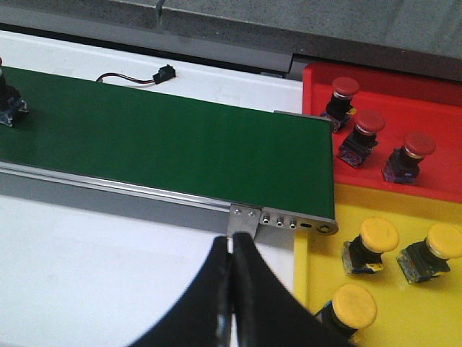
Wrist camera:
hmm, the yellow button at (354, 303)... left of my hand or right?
Right
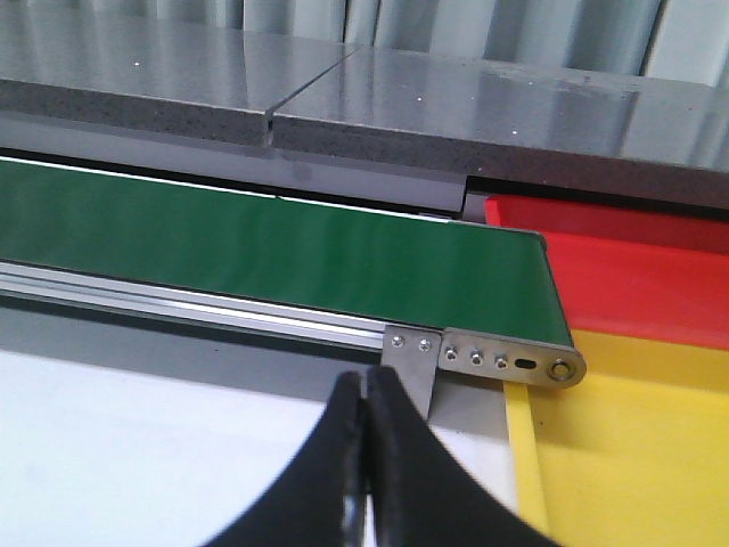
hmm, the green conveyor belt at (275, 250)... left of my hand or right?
Left
